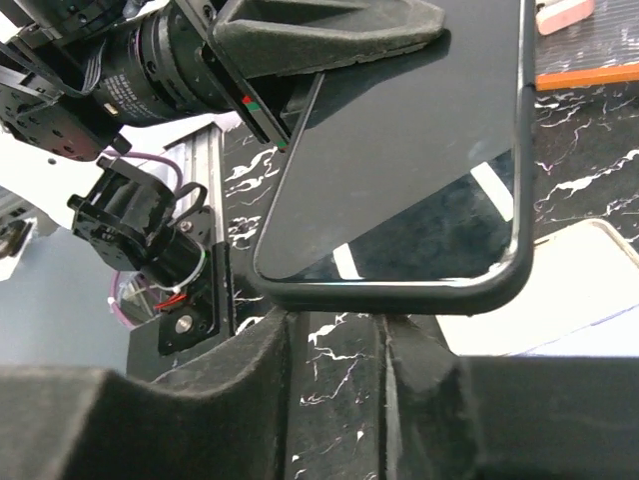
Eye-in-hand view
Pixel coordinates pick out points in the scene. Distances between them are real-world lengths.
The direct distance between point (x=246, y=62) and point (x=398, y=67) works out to 0.061 metres.
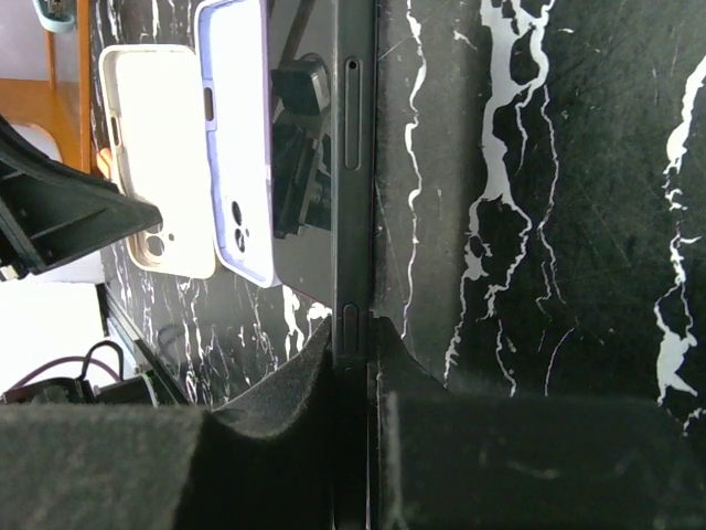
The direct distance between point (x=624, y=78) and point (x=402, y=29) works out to 0.082 metres.
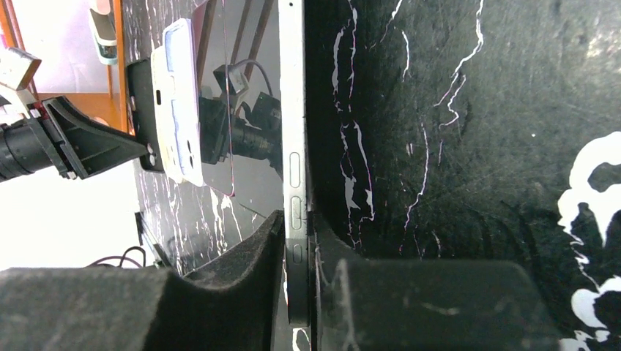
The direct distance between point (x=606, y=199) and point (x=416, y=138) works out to 0.056 metres.
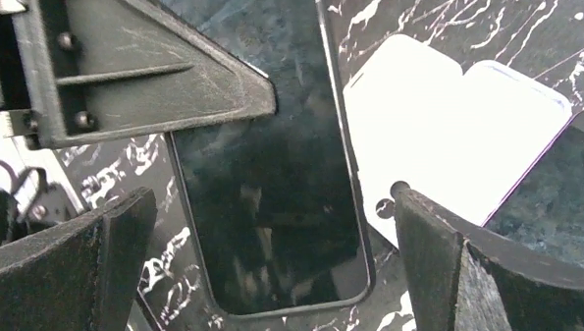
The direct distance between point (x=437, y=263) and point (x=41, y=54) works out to 0.146 metres.
